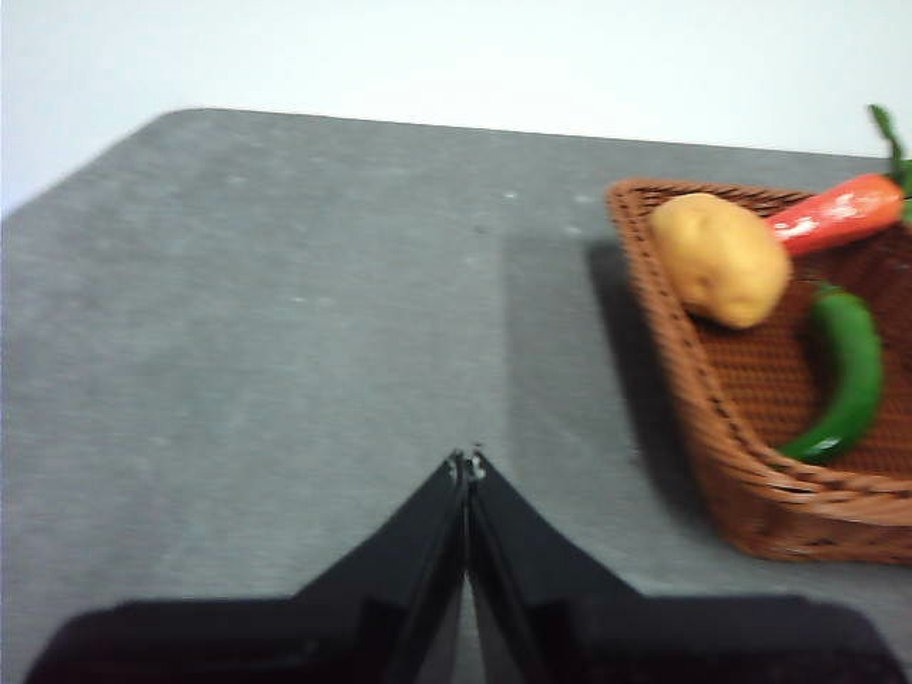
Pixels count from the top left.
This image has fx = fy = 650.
To tow the wicker basket @ [684, 413] toward the nearer side edge of the picture, do you pull it right?
Answer: yes
From the camera's view, which way, left or right, would the gripper need to slide to meet the round yellow-brown fruit @ [726, 257]?
Answer: right
Which way does the red-orange carrot travel if it's shoved inward, toward the photo's middle, right or left?
Answer: left
